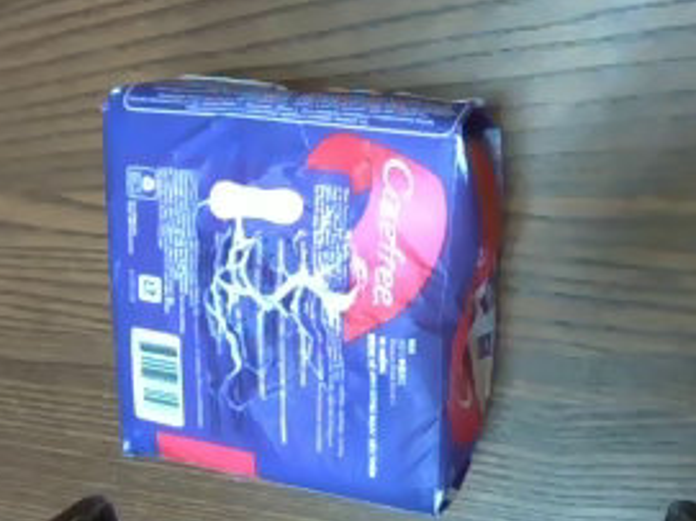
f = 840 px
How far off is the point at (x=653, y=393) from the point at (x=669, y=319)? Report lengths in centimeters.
about 2.7 centimeters
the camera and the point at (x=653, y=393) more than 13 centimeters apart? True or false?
true
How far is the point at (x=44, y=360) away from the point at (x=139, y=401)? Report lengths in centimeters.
about 10.0 centimeters
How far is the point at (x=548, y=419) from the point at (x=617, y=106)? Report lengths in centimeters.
about 11.0 centimeters
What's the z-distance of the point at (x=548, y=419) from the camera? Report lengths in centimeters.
about 29.1 centimeters
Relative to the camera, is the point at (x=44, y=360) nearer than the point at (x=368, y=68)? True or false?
false
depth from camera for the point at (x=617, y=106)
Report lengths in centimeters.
about 26.0 centimeters
